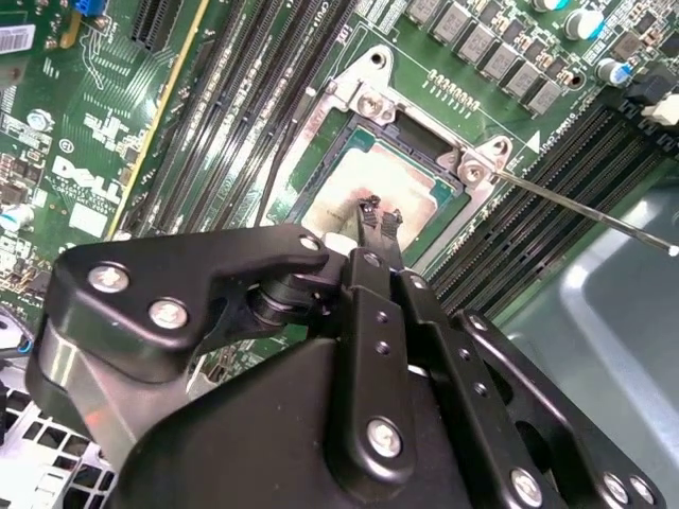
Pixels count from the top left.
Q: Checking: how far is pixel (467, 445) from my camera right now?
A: approx. 7.5cm
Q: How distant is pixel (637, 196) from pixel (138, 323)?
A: approx. 18.6cm
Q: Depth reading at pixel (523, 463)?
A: approx. 7.2cm
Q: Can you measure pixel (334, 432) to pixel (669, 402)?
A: approx. 12.4cm
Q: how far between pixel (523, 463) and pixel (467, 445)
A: approx. 1.0cm
